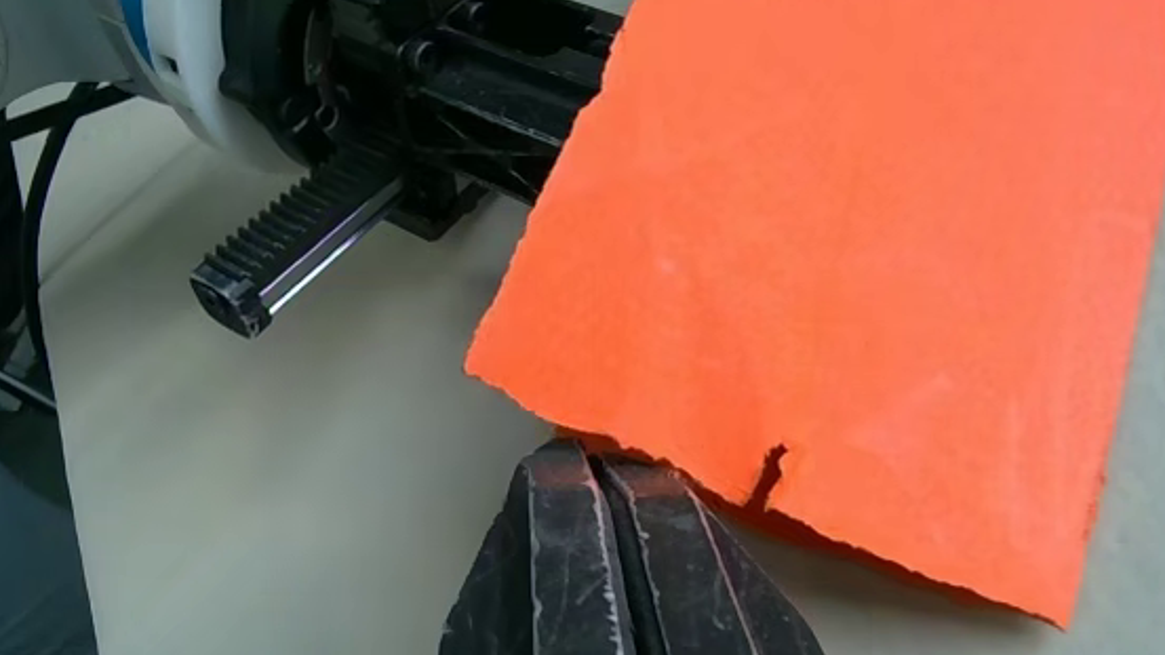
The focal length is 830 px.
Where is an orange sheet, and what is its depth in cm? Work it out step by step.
Position in the image: (845, 217)
Opposite edges: (578, 126), (1150, 252)
Apparent span = sqrt((1150 - 578)^2 + (252 - 126)^2) = 586 px
Physical span: about 8.2 cm
Depth = focal length * physical span / apparent span = 830 * 8.2 / 586 = 11.6 cm
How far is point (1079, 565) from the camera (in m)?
0.105
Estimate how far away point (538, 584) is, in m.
0.066
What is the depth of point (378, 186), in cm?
15.2
